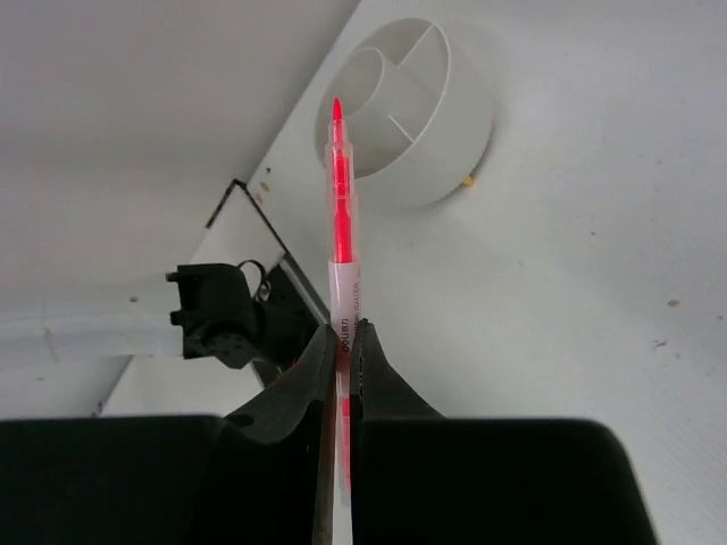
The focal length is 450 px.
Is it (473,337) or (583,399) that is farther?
(473,337)

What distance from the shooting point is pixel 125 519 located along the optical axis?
0.029 metres

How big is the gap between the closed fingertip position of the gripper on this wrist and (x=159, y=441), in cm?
11.7

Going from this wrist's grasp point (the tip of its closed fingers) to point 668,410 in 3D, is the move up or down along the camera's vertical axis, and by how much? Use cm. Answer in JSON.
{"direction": "down", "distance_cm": 6.2}

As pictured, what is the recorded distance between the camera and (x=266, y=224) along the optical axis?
0.608 meters

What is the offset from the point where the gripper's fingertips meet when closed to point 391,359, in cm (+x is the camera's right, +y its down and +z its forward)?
(2.9, 5.8, 26.4)

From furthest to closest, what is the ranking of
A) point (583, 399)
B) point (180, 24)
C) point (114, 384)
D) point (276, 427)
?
point (114, 384), point (180, 24), point (583, 399), point (276, 427)

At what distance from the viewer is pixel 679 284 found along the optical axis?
0.277m

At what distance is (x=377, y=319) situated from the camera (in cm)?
43.6

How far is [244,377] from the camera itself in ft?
1.834

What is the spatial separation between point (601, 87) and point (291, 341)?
35.8cm

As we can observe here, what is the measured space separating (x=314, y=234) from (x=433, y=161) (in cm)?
22.1

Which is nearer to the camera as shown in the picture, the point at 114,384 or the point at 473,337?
the point at 473,337

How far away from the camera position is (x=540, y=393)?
0.317m

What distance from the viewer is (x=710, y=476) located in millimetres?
246

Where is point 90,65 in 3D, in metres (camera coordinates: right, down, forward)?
(-0.319, -0.244, 0.513)

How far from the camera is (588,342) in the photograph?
0.304m

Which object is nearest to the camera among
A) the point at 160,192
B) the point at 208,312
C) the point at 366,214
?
the point at 208,312

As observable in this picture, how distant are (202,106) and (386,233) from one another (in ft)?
1.106

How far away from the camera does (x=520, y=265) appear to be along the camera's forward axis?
35.1cm

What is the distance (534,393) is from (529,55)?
0.290 metres

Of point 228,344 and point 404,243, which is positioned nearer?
point 228,344

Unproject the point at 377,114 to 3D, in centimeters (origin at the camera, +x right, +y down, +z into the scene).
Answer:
(1.0, -12.6, 34.9)

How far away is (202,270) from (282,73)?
1.152 ft

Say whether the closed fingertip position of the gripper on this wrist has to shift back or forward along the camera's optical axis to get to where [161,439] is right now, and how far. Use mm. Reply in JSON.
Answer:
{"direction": "back", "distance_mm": 116}

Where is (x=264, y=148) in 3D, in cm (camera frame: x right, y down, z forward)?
(-15.4, -19.4, 68.1)

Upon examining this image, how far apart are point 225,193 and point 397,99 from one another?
1.371 feet
